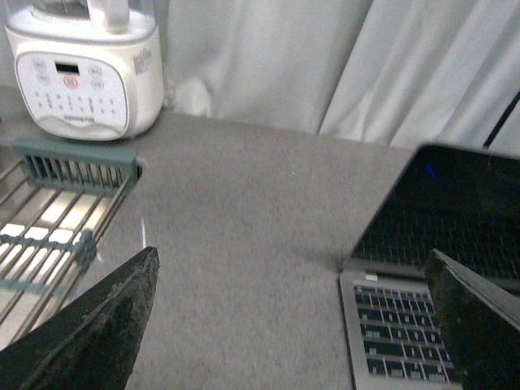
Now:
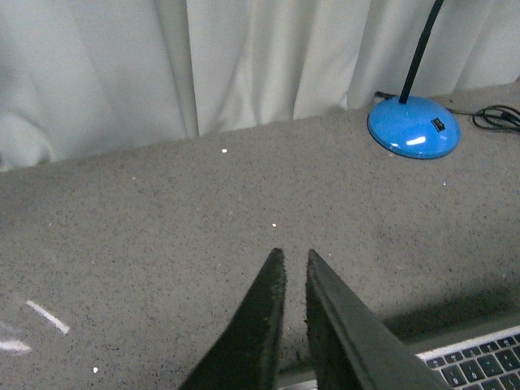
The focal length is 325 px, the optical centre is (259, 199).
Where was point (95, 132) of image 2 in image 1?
[253, 105]
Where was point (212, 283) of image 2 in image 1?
[322, 213]
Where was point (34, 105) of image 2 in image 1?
[223, 75]
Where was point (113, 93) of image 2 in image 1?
[281, 80]
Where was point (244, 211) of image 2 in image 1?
[348, 184]
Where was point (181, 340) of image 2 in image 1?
[298, 234]
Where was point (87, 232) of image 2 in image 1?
[235, 160]
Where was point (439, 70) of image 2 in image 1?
[513, 143]
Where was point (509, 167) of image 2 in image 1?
out of view
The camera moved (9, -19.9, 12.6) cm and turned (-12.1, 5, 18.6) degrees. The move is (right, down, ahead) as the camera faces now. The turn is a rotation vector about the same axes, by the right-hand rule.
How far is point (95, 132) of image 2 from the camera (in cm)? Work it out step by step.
Match in image 1: (253, 105)
Lens distortion: small
Corrected for the turn = (253, 105) rotated by (12.1, -5, -18.6) degrees = (179, 37)
Parallax in y = 37 − 132 = -95 px
Pixels from centre = 37 − 199 = -162 px
Depth = (focal length × move down − pixels from centre × move ahead) ÷ parallax = (325 × (-19.9) − (-162) × 12.6) ÷ (-95) = (-6467.5 − (-2041.2)) ÷ (-95) = -4426.3 ÷ (-95) = 46.6 cm
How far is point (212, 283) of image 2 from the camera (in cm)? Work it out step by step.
Match in image 1: (322, 213)
Lens distortion: small
Corrected for the turn = (322, 213) rotated by (12.1, -5, -18.6) degrees = (284, 129)
Parallax in y = 129 − 283 = -154 px
Pixels from centre = 129 − 199 = -70 px
Depth = (focal length × move down − pixels from centre × move ahead) ÷ parallax = (325 × (-19.9) − (-70) × 12.6) ÷ (-154) = (-6467.5 − (-882)) ÷ (-154) = -5585.5 ÷ (-154) = 36.3 cm
